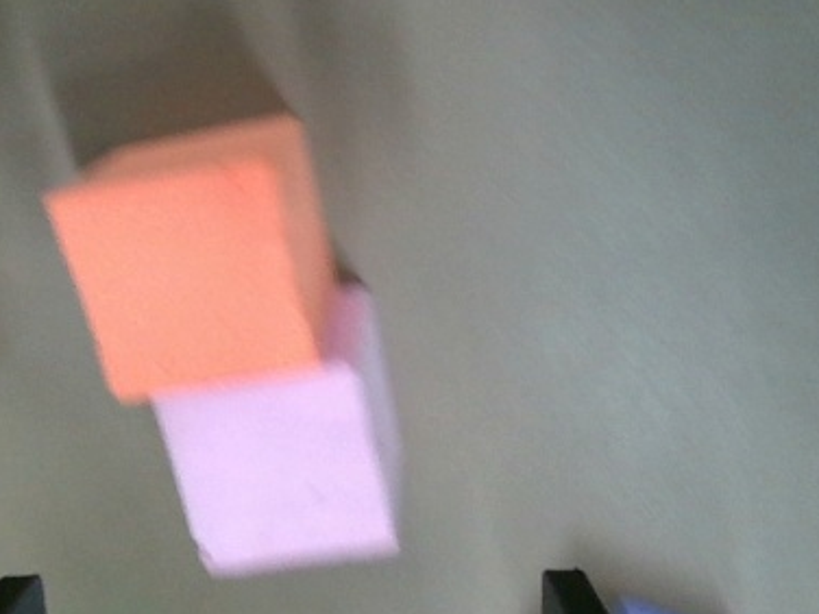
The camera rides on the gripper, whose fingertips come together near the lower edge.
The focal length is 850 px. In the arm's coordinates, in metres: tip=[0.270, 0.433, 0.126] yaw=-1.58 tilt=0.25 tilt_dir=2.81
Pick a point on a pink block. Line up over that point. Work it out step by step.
Pink block: pixel (286, 460)
Spot straight below the gripper: (330, 400)
Gap right in the picture ≈ -0.014 m
Gap up in the picture ≈ -0.020 m
Picture right, in the arm's axes = (cos(yaw), sin(yaw)) = (cos(-1.58), sin(-1.58)) = (-0.009, -1.000)
Picture up, in the arm's axes = (-sin(yaw), cos(yaw)) = (1.000, -0.009)
Move = gap right × picture right + gap up × picture up = -0.014 × (-0.009, -1.000) + (-0.020) × (1.000, -0.009) = (-0.020, 0.014) m
Goal = tip + move = (0.270, 0.433) + (-0.020, 0.014) = (0.250, 0.447) m
Distance to move = √((-0.020)² + 0.014²) = 0.024 m
Already lined up (within 0.02 m)? 0.024 ≥ 0.02, so no
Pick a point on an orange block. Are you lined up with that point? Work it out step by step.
Orange block: pixel (194, 236)
Spot straight below the gripper: (330, 400)
Gap right in the picture ≈ -0.033 m
Gap up in the picture ≈ 0.049 m
Picture right, in the arm's axes = (cos(yaw), sin(yaw)) = (cos(-1.58), sin(-1.58)) = (-0.009, -1.000)
Picture up, in the arm's axes = (-sin(yaw), cos(yaw)) = (1.000, -0.009)
Move = gap right × picture right + gap up × picture up = -0.033 × (-0.009, -1.000) + 0.049 × (1.000, -0.009) = (0.049, 0.033) m
Goal = tip + move = (0.270, 0.433) + (0.049, 0.033) = (0.319, 0.466) m
Distance to move = √(0.049² + 0.033²) = 0.059 m
Lined up (within 0.02 m)? 0.059 ≥ 0.02, so no
